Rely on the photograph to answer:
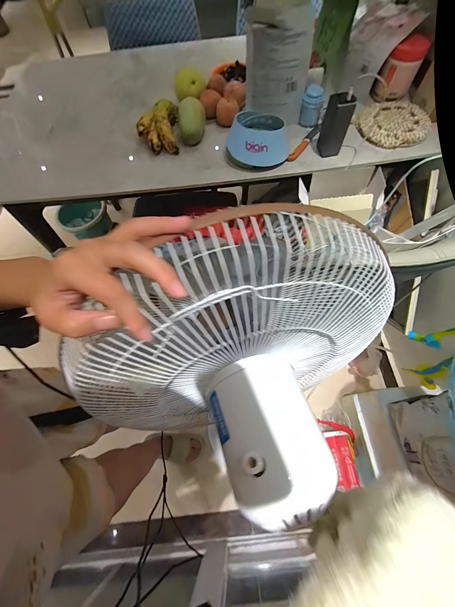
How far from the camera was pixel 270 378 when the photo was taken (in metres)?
0.287

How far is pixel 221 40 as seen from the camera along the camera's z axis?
1.001 metres

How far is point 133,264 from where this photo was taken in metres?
0.172

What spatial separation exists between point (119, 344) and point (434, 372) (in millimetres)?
872

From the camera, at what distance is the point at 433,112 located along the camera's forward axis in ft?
2.361

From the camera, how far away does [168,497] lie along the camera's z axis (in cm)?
101.8

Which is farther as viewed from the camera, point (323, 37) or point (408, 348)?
point (408, 348)

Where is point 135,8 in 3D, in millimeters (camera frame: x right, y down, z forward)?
(-367, -1181, 1012)

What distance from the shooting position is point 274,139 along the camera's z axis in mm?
637

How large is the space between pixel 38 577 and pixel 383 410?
0.946 meters

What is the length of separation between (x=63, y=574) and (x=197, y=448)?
1.904ft

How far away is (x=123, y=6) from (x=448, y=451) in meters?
1.852

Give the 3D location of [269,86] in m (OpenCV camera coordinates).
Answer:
(0.106, -0.553, 0.644)

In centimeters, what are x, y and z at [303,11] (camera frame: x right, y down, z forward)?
(16.3, -62.6, 54.3)

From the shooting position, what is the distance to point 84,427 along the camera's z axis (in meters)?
0.519

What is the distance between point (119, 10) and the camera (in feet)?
3.350

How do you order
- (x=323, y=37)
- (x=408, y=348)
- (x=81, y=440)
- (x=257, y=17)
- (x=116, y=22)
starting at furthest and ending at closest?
(x=116, y=22)
(x=408, y=348)
(x=323, y=37)
(x=257, y=17)
(x=81, y=440)

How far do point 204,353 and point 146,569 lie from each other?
1116mm

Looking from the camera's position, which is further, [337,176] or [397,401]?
[397,401]

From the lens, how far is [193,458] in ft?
3.468

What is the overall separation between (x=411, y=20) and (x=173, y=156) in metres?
0.721

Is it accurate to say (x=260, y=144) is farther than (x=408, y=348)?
No

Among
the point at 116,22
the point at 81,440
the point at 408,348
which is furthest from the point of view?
the point at 116,22
